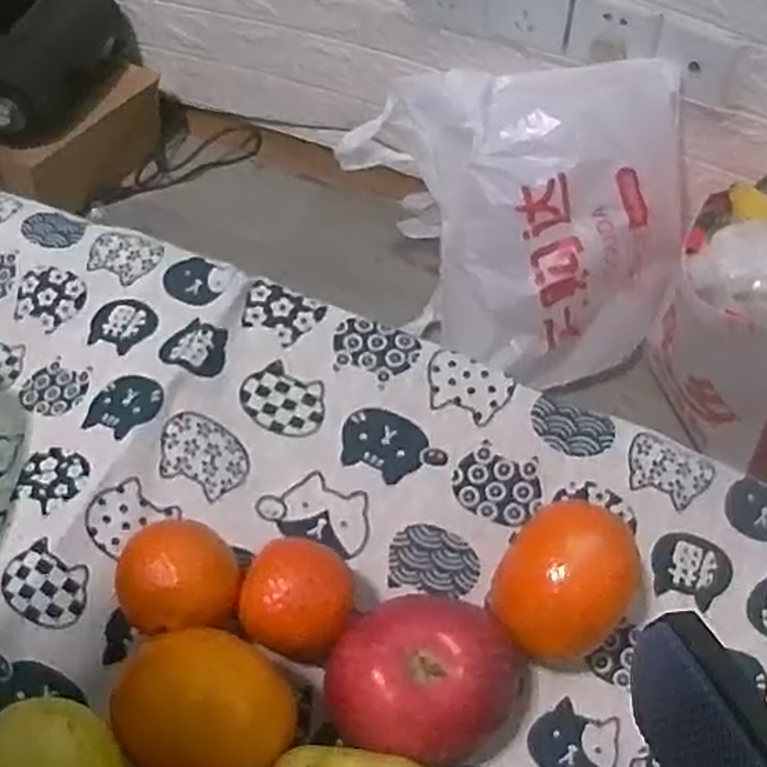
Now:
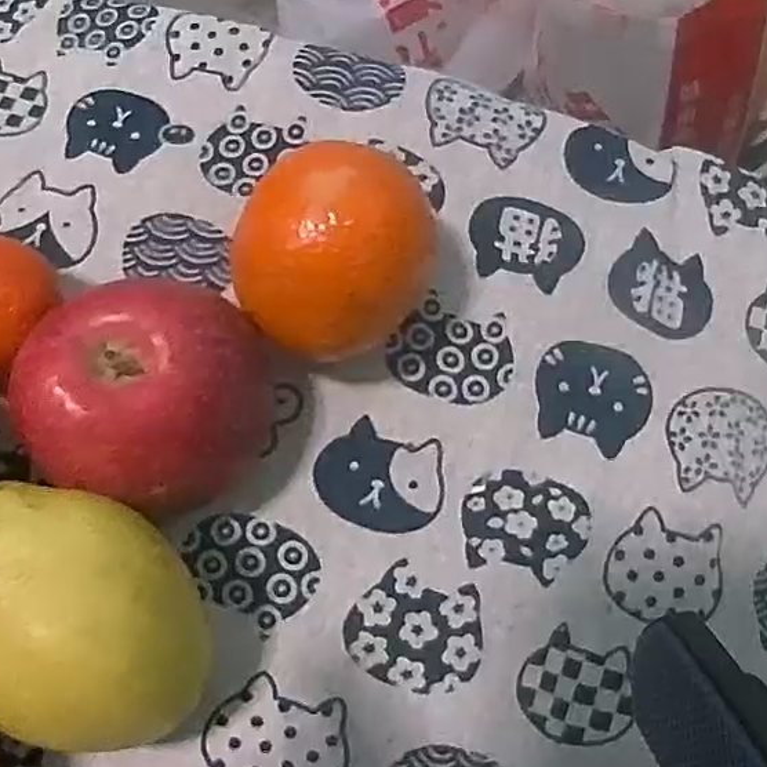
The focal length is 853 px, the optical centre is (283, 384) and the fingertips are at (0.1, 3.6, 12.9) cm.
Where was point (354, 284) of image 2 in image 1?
[590, 620]
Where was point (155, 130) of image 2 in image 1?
[417, 451]
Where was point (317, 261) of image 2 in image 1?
[567, 601]
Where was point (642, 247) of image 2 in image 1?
out of view
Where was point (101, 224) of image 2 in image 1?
[372, 527]
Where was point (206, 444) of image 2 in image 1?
[478, 728]
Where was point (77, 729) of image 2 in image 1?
out of view
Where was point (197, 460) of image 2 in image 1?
[470, 737]
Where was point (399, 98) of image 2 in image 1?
[609, 449]
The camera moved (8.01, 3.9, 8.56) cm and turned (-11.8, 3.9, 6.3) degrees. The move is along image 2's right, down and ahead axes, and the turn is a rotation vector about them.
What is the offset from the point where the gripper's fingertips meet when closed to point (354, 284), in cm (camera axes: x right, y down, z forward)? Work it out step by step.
Match in image 1: (590, 620)
Lens distortion: too large to triangulate
Depth ≈ 22.7 cm
Right of the camera = (x - centre x) × depth / focal length = (354 - 283) × 22.7 / 853 = 1.9 cm
Down from the camera = (y - centre y) × depth / focal length = (284 - 384) × 22.7 / 853 = -2.7 cm
From the fingertips = (right, down, depth) - fingertips = (1.9, -2.7, 22.7) - (0.1, 3.6, 12.9) = (1.8, -6.3, 9.8) cm
Would closing now pinch that exact spot? no
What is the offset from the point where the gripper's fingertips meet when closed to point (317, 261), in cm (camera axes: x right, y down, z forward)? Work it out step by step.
Match in image 1: (567, 601)
Lens distortion: too large to triangulate
Depth ≈ 22.6 cm
Right of the camera = (x - centre x) × depth / focal length = (317 - 283) × 22.6 / 853 = 0.9 cm
Down from the camera = (y - centre y) × depth / focal length = (261 - 384) × 22.6 / 853 = -3.3 cm
From the fingertips = (right, down, depth) - fingertips = (0.9, -3.3, 22.6) - (0.1, 3.6, 12.9) = (0.8, -6.9, 9.7) cm
Would closing now pinch that exact spot? no
